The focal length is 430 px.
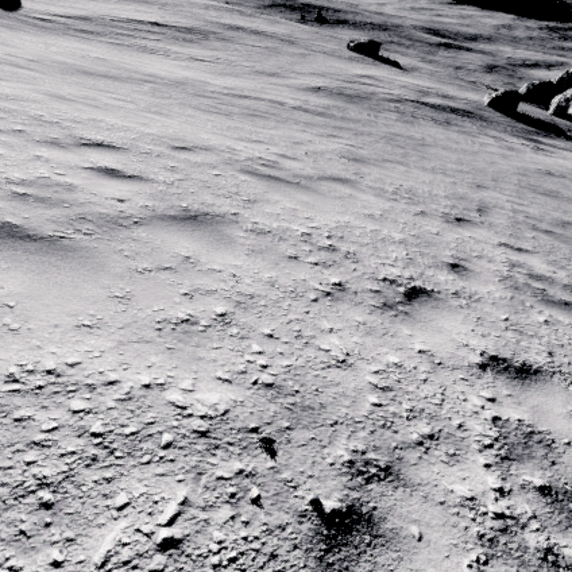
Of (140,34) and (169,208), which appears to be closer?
(169,208)

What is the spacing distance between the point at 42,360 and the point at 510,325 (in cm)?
397

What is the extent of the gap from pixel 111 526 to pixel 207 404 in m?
0.74

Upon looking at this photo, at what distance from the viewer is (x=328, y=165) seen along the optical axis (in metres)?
8.64

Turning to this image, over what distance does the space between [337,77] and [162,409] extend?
27684 millimetres

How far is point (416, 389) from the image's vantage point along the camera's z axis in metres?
2.80

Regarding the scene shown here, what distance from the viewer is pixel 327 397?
241 cm

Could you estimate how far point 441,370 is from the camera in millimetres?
3103

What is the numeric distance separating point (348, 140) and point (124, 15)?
3030 centimetres

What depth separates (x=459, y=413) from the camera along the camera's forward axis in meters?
2.72

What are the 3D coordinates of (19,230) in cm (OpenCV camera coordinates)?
(-185, -38, 289)

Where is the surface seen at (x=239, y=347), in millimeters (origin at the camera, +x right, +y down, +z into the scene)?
(-283, 370, 2543)

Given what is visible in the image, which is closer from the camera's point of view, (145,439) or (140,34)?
(145,439)

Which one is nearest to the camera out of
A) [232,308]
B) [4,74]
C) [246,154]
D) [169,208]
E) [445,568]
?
[445,568]

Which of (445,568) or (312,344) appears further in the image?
(312,344)

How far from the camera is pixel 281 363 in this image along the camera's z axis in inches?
100

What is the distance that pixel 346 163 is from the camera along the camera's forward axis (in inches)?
363

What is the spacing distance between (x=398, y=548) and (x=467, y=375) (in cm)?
174

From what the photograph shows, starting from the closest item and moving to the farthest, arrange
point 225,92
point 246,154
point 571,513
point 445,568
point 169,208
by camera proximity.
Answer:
1. point 445,568
2. point 571,513
3. point 169,208
4. point 246,154
5. point 225,92

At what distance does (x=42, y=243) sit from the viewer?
9.28ft

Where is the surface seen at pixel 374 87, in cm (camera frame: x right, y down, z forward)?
(497, -1135, 2592)

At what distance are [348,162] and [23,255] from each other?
7.80 meters

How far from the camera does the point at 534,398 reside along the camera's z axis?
3.17 metres
